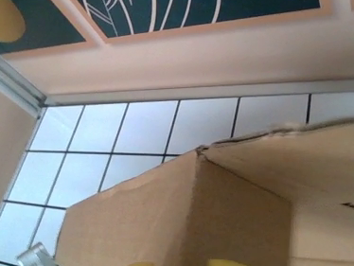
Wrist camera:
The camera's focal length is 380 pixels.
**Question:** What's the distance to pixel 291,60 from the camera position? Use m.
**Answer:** 0.512

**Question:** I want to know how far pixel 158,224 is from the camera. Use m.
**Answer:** 0.109

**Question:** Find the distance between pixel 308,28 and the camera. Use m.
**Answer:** 0.457

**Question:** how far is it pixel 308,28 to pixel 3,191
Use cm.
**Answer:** 57.3

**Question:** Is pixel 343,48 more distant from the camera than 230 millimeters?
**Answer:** yep

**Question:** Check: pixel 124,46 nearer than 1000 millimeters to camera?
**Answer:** yep

